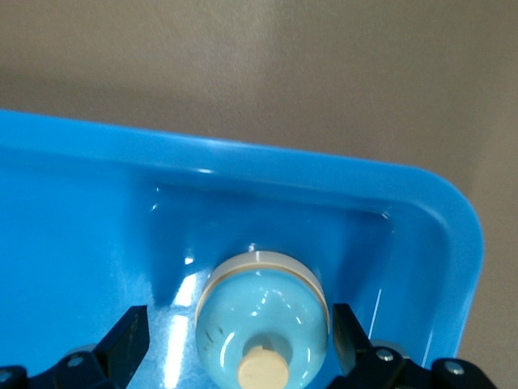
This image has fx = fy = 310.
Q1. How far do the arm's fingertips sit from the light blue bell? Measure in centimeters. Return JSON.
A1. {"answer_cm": 4.8}

